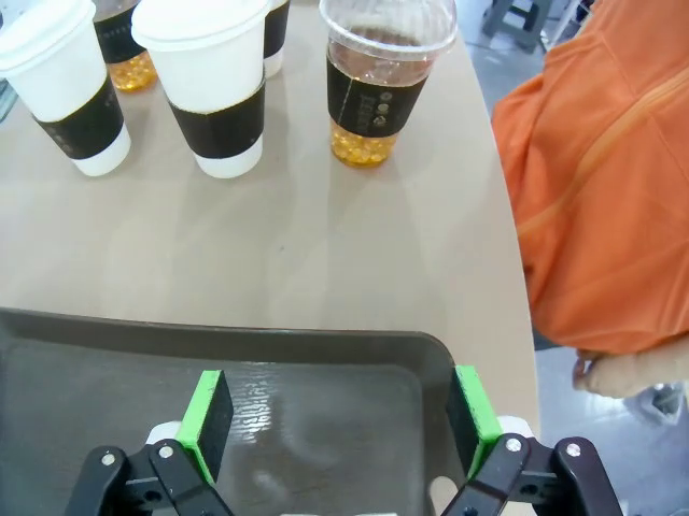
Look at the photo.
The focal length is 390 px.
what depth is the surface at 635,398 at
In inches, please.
46.3 inches.
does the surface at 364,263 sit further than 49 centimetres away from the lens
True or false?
False.
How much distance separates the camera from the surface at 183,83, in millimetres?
211 millimetres.
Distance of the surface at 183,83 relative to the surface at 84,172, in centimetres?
17.8 centimetres.
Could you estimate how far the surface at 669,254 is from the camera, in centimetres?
25.8 centimetres.
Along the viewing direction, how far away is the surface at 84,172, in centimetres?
30.7 centimetres.
